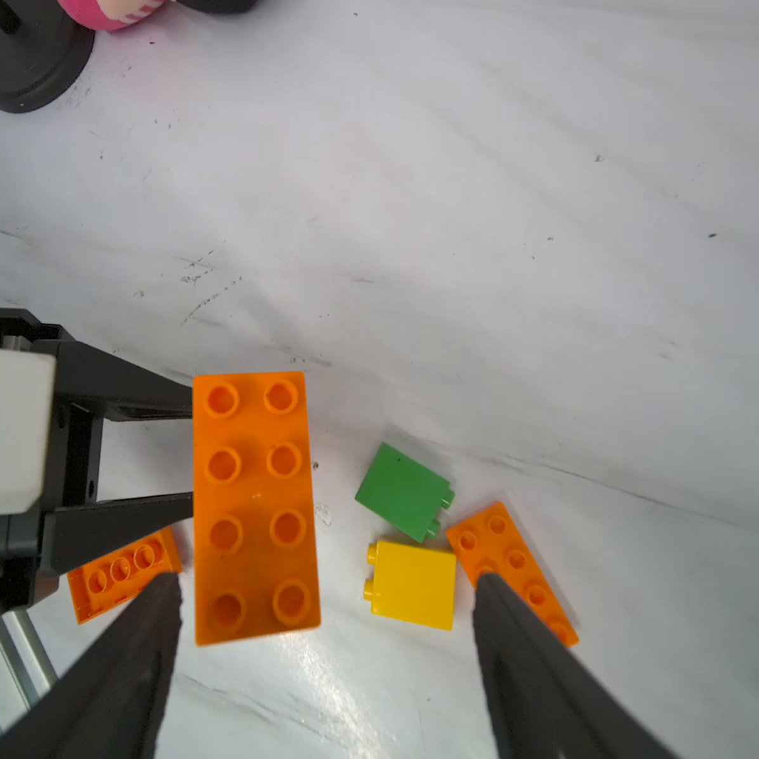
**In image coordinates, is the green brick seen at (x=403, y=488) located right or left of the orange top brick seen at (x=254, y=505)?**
right

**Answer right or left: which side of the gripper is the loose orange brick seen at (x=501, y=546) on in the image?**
right

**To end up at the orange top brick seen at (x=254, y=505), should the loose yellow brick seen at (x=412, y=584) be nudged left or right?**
left

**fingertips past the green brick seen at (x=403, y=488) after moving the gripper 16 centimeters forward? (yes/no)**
Yes

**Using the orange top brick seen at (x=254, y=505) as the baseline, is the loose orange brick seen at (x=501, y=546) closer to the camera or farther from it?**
farther

